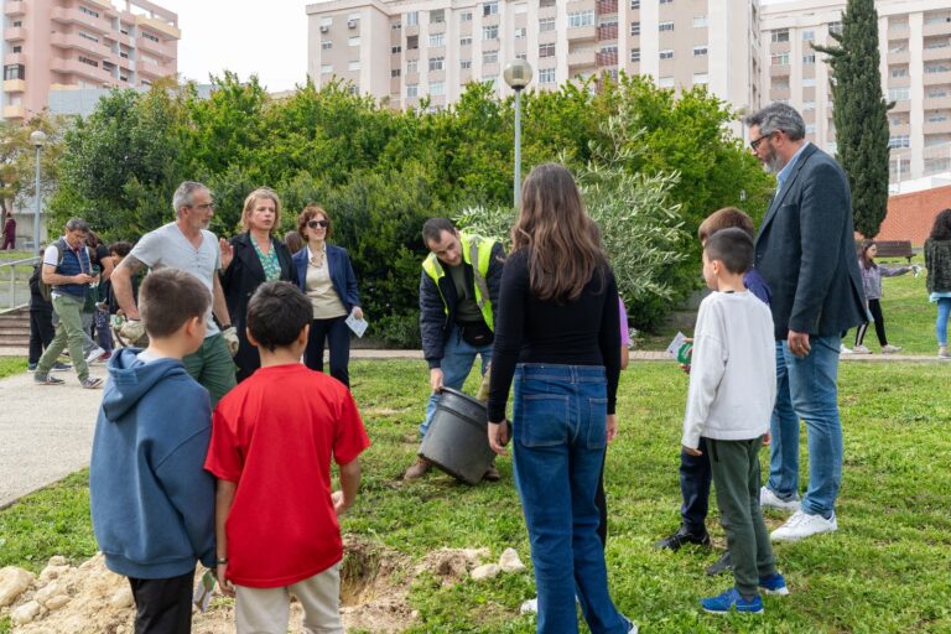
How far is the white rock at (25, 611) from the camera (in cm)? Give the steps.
Opposite edges: (11, 619), (41, 606)
Physical span ≈ 13.9 cm
Apparent span = √((41 - 11)² + (619 - 606)²) = 33 px
Focal length ≈ 840 px
Depth = focal length × physical span / apparent span = 840 × 13.9 / 33 = 353.8 cm
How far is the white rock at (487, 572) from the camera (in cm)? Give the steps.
Opposite edges: (470, 575), (501, 568)
Physical span ≈ 15.1 cm
Apparent span = √((501 - 470)² + (575 - 568)²) = 32 px
Depth = focal length × physical span / apparent span = 840 × 15.1 / 32 = 396.4 cm
